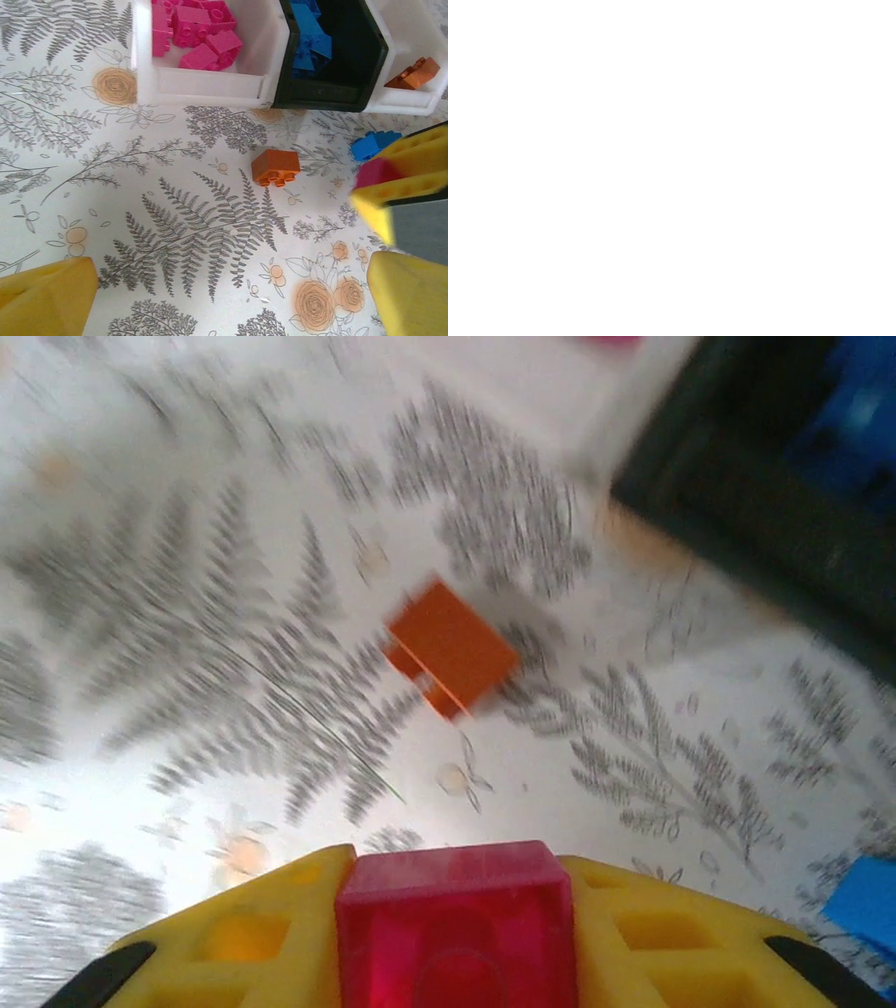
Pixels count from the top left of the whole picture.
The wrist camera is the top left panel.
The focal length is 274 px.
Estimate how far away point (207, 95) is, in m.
0.226
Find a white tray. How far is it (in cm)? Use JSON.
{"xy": [203, 84], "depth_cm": 22.2}
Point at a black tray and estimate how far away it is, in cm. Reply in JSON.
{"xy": [329, 91], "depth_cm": 27.4}
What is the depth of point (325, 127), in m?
0.312
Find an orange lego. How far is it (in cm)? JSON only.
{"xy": [276, 168], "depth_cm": 22.7}
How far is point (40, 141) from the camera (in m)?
0.199
